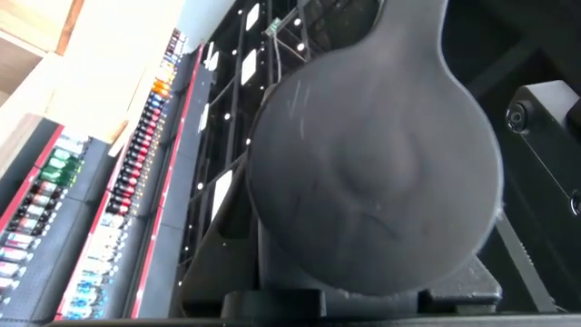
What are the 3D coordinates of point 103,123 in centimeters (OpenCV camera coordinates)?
(-46.0, -9.5, 72.7)

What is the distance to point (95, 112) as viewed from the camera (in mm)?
700

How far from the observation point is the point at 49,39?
0.560 metres

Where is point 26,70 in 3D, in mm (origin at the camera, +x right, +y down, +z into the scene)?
(-532, -186, 597)

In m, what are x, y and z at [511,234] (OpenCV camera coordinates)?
(1.631, 0.533, 2.185)

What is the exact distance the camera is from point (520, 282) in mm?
2026

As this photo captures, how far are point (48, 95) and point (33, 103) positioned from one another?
119 mm

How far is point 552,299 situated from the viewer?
1954 mm

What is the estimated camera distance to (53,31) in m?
0.549

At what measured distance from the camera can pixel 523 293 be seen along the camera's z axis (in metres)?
2.012

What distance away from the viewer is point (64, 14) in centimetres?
52.9

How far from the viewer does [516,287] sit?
205.3 cm

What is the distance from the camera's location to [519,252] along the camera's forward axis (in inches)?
83.26
